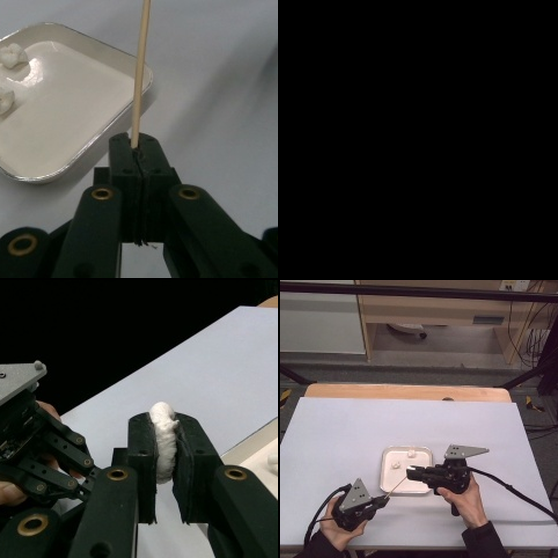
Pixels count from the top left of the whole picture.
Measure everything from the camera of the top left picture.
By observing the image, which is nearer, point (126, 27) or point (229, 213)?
point (229, 213)

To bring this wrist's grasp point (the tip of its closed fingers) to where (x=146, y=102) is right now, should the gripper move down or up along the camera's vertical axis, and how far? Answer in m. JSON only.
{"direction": "up", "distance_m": 0.040}

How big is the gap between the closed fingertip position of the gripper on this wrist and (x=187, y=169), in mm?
83

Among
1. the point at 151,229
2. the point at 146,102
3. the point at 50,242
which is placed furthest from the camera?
the point at 146,102

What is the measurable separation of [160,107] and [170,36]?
118 millimetres

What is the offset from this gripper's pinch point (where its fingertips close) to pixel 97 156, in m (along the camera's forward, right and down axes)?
(0.069, -0.025, 0.006)

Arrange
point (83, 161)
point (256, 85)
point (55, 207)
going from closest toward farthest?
point (55, 207)
point (83, 161)
point (256, 85)

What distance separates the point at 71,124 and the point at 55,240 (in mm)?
145

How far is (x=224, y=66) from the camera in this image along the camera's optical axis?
268mm

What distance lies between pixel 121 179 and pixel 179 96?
0.17 meters

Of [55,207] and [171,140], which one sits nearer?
[55,207]

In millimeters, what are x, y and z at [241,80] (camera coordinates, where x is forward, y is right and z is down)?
(257, 98, -56)

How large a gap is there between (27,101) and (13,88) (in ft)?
0.07

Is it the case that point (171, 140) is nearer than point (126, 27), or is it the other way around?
point (171, 140)

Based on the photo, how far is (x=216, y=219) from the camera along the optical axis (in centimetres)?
6.3

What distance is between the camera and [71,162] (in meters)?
0.16

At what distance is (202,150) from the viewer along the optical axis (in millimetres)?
198

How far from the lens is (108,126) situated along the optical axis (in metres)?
0.18

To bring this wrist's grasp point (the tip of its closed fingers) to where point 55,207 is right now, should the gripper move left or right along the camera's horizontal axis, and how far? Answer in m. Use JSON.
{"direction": "left", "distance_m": 0.047}

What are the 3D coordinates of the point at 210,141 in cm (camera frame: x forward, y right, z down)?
(20.4, 5.4, 0.2)

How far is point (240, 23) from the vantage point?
32.8 cm

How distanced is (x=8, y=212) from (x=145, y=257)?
8.8 cm

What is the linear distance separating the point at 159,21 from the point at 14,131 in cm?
22.6

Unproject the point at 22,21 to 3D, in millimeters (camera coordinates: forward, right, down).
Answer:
(289, -141, -143)

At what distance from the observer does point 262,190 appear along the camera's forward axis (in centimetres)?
18.3

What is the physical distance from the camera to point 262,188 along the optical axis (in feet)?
0.60

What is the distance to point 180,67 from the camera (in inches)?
10.24
